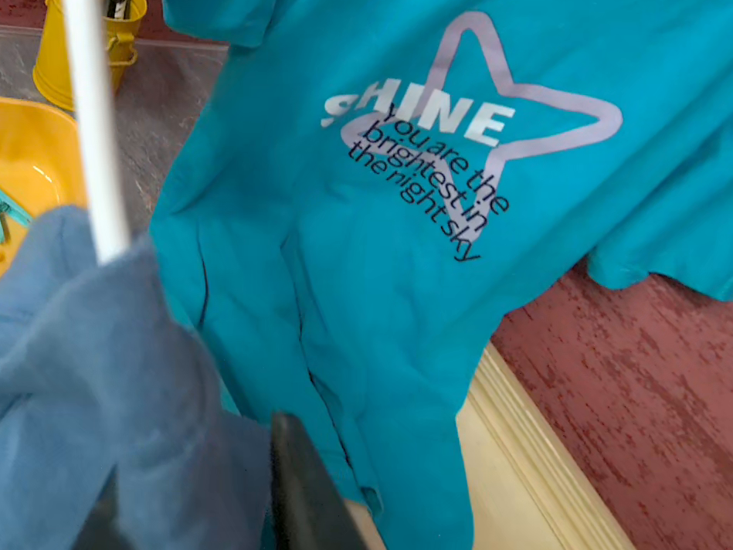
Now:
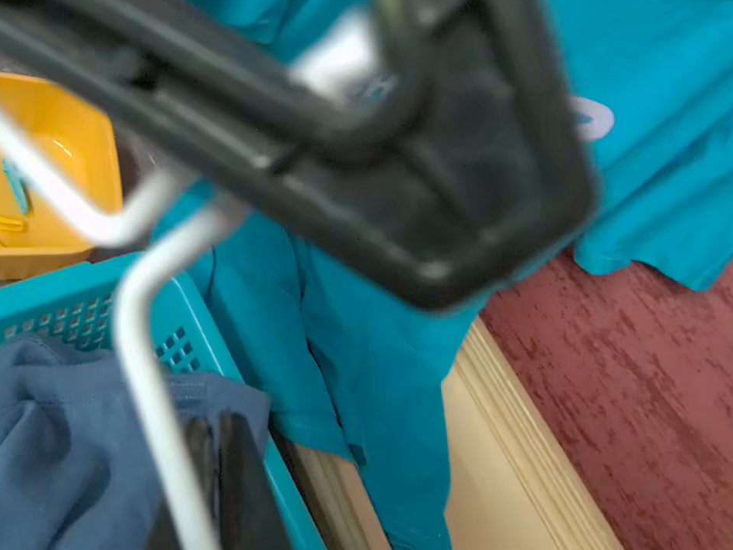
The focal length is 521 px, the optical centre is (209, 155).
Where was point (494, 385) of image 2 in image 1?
[513, 418]
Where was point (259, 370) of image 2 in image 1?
[259, 408]
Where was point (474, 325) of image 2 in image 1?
[486, 352]
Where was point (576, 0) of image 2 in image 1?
out of view
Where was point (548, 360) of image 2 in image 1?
[567, 387]
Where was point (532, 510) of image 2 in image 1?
out of view
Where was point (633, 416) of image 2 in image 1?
[665, 445]
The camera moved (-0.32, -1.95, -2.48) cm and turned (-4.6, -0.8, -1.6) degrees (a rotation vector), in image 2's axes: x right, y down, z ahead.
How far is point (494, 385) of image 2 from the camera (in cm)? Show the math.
Match in image 1: (513, 418)
Lens distortion: small, but non-square pixels can throw off triangulation
Depth by eye: about 50.2 cm
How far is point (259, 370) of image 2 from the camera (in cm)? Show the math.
Match in image 1: (259, 408)
Lens distortion: small, but non-square pixels can throw off triangulation
Depth by eye: about 41.5 cm
